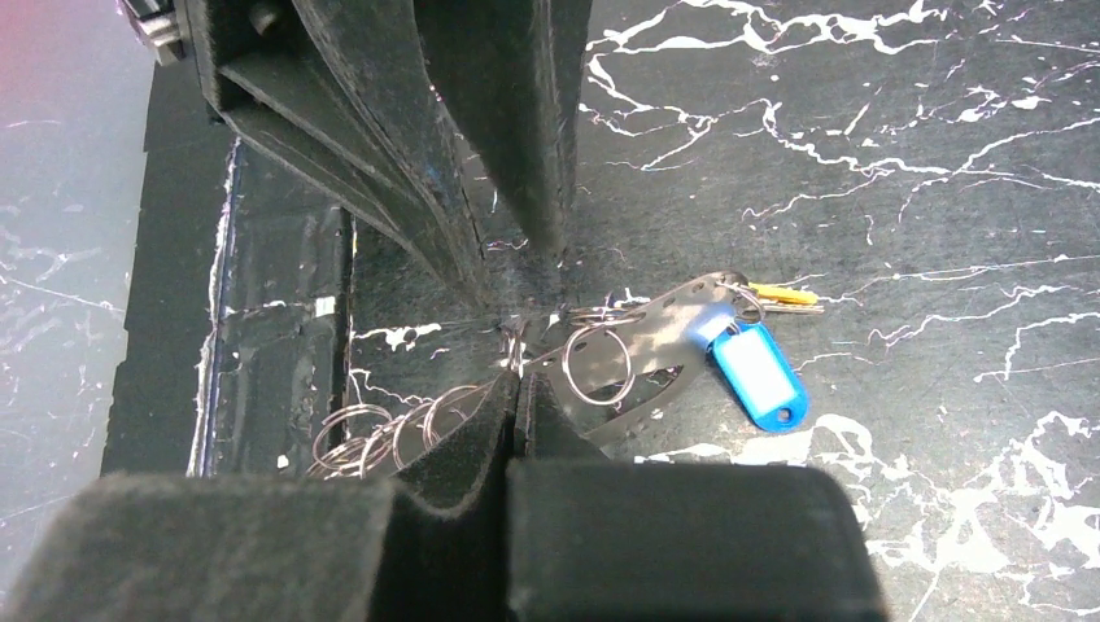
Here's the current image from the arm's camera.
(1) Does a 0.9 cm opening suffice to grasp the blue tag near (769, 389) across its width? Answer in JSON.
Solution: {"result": false}
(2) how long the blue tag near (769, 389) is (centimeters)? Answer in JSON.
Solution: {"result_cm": 4.3}
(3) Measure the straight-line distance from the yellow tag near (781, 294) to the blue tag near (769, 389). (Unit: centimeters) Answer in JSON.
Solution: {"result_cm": 4.3}
